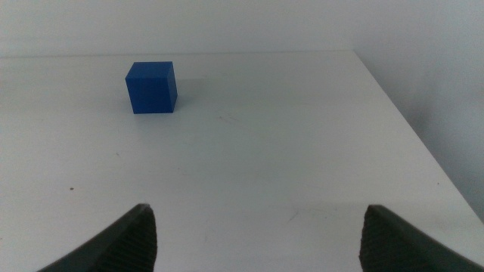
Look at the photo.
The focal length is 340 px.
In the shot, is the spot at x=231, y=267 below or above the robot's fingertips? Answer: Below
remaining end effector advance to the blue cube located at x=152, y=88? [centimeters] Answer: 32.5 cm
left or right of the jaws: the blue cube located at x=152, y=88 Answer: Left
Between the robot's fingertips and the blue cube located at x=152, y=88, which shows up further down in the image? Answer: The robot's fingertips
